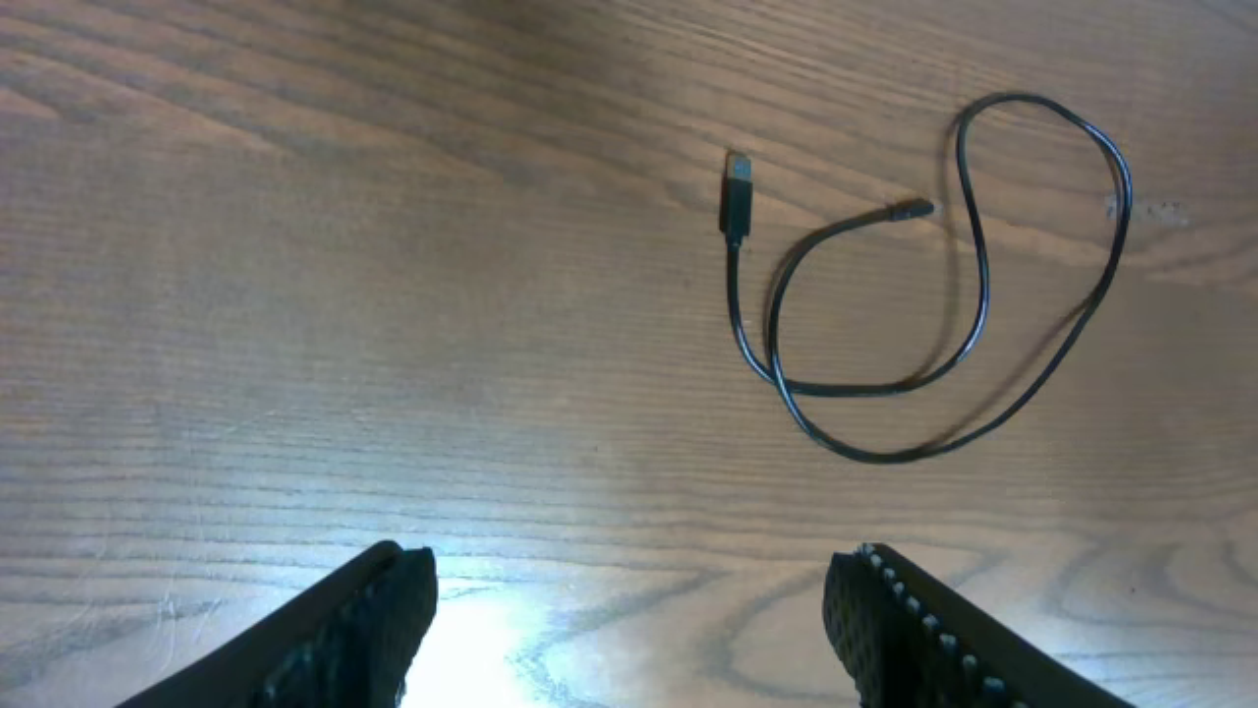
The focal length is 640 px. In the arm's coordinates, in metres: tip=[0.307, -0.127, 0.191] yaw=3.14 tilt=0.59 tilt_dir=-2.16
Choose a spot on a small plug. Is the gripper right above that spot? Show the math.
Small plug: at (736, 185)
Spot straight below the gripper: (472, 440)
Error right in the image ≈ 0.126 m
Error up in the image ≈ 0.125 m
Image right, in the arm's axes = (cos(yaw), sin(yaw)) = (cos(3.14), sin(3.14)) = (-1.000, 0.002)
Image up, in the arm's axes = (-sin(yaw), cos(yaw)) = (-0.002, -1.000)
Move = error right * image right + error up * image up = 0.126 * (-1.000, 0.002) + 0.125 * (-0.002, -1.000) = (-0.126, -0.125) m
Target = tip + move = (0.307, -0.127) + (-0.126, -0.125) = (0.181, -0.252) m
Length of the move = sqrt((-0.126)^2 + (-0.125)^2) = 0.177 m
Lined up (within 0.02 m)? 0.177 >= 0.02, so no
